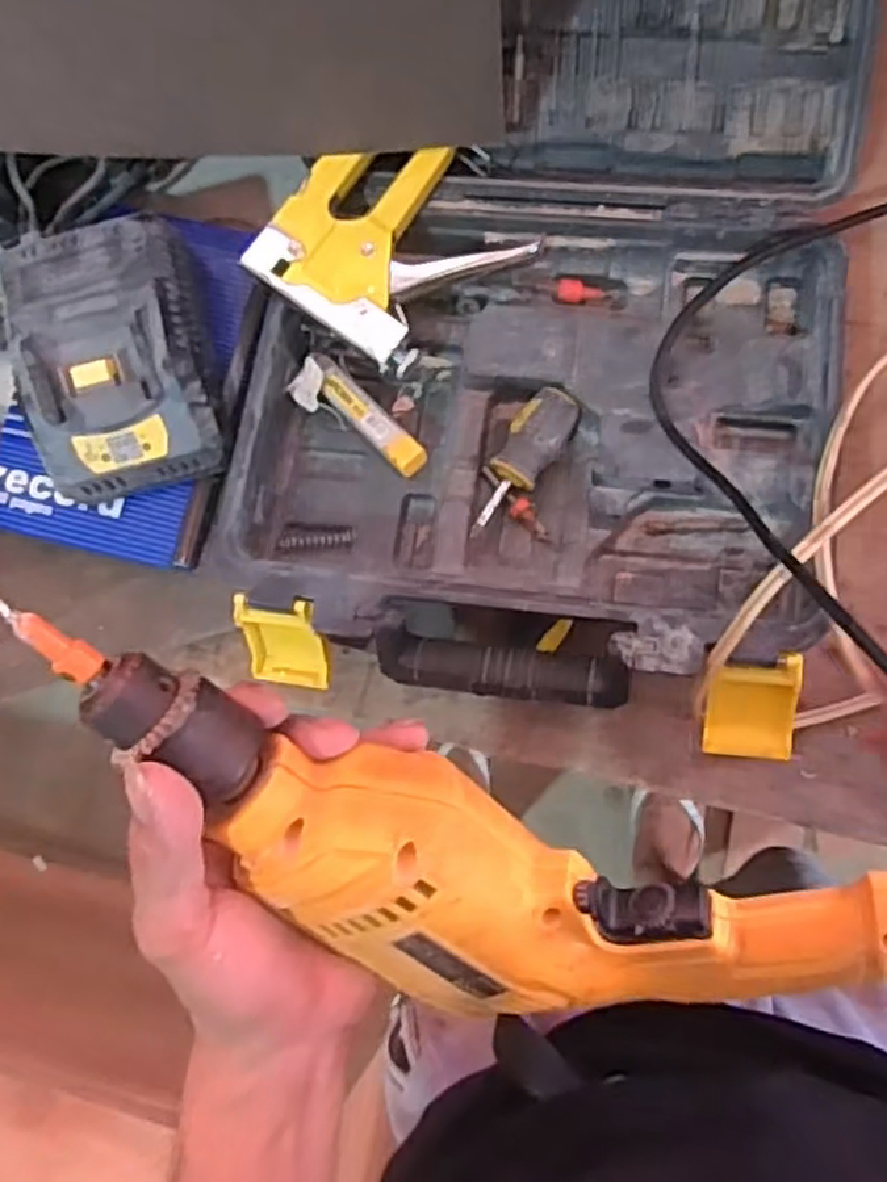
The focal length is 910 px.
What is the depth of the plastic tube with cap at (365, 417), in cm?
55.5
